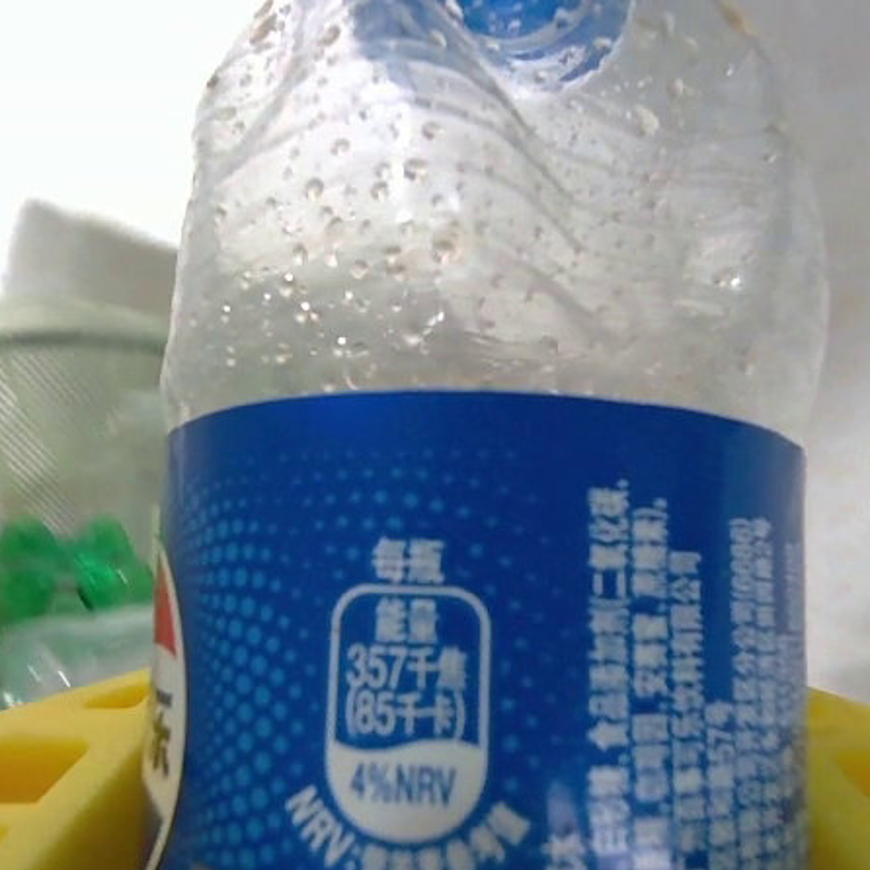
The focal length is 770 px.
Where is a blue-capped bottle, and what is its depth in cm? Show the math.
Location: (498, 330)
Opposite edges: (171, 458), (802, 480)
Size in pixels = sqrt((802 - 171)^2 + (480 - 458)^2) = 631 px
Actual size ≈ 5.6 cm
Distance from the camera = focal length * actual size / size in pixels = 770 * 5.6 / 631 = 6.8 cm
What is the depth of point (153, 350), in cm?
36.6
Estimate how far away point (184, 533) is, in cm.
6.3
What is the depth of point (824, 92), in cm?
37.6
